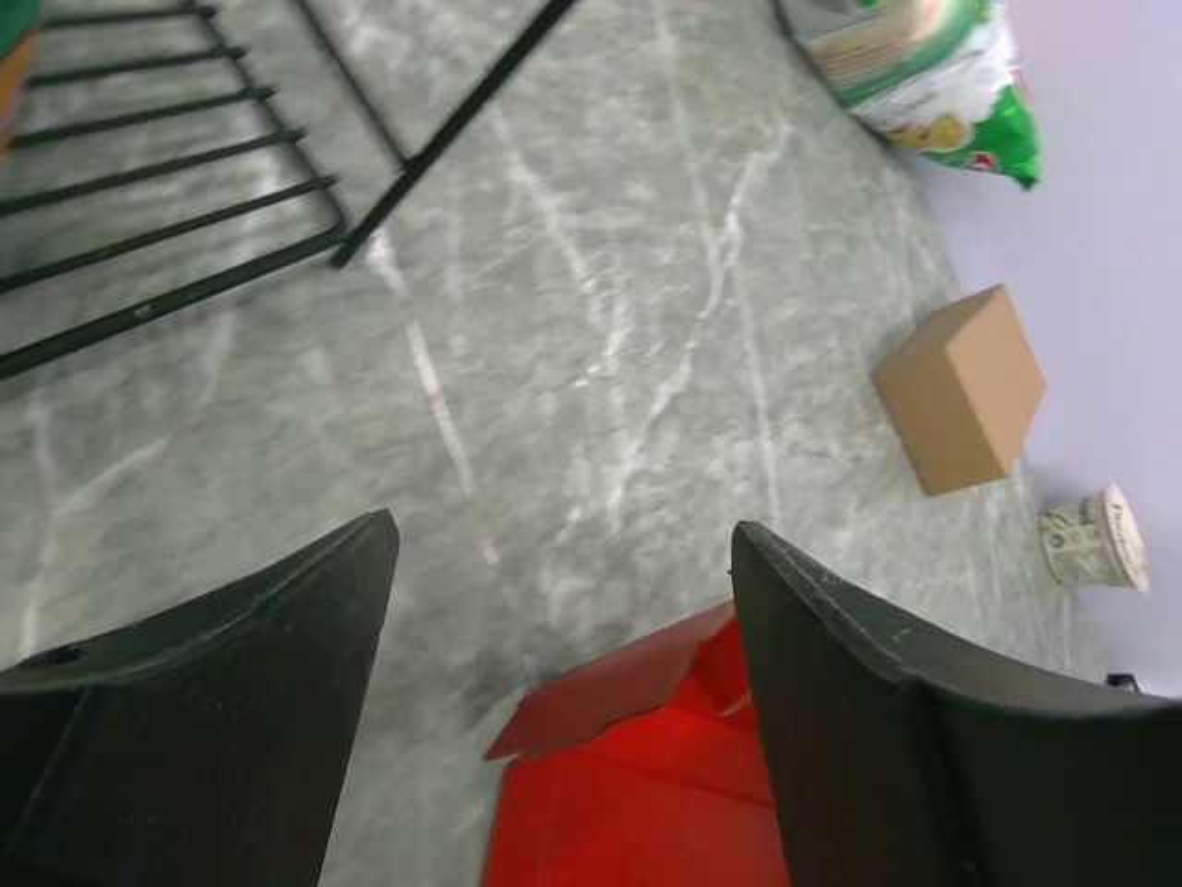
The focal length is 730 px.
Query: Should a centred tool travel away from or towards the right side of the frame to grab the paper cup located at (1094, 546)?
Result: towards
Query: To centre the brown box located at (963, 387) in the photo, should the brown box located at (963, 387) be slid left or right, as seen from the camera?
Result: left
